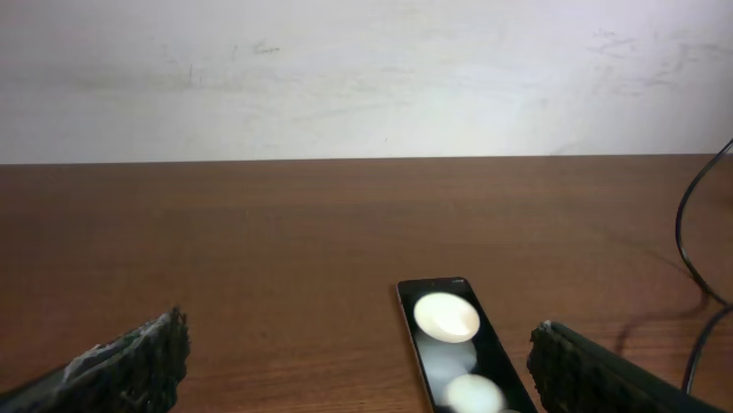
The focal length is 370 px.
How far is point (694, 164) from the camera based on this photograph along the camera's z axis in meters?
0.67

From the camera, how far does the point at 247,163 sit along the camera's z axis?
594 millimetres

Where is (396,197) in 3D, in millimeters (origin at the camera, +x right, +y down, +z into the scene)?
(41, -13, 516)

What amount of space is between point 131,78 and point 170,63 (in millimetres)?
60

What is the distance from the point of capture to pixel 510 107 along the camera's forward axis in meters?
0.62

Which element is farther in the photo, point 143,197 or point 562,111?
point 562,111

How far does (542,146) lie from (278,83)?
46.6 cm

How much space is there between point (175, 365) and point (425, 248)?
0.35 metres

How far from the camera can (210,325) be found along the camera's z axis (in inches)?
12.24

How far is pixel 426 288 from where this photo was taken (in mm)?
352

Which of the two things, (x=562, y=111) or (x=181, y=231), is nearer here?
(x=181, y=231)

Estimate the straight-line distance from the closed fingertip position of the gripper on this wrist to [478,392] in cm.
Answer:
21.2

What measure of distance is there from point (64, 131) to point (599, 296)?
28.59 inches

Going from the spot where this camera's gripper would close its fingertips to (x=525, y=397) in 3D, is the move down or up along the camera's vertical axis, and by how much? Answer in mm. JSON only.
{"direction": "down", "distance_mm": 102}

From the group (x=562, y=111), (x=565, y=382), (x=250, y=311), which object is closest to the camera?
(x=565, y=382)

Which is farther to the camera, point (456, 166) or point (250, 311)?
point (456, 166)

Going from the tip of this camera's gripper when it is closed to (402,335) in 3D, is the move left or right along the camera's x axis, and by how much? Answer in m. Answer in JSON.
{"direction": "right", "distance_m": 0.031}

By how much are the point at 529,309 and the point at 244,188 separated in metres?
0.39

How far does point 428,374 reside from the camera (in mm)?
275

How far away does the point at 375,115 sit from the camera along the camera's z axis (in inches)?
23.44

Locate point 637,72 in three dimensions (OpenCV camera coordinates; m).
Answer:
(0.456, -0.226, 0.620)

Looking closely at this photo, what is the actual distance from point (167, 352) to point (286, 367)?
21.3cm

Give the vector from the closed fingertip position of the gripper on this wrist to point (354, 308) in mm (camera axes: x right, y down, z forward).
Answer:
(-10, 57, 240)

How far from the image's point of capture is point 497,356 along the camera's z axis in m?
0.29

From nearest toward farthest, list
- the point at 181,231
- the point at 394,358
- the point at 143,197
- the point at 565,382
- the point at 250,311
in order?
the point at 565,382 < the point at 394,358 < the point at 250,311 < the point at 181,231 < the point at 143,197

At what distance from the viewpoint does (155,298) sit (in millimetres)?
334

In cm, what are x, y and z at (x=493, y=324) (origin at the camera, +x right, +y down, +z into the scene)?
(11.0, 10.2, 32.4)
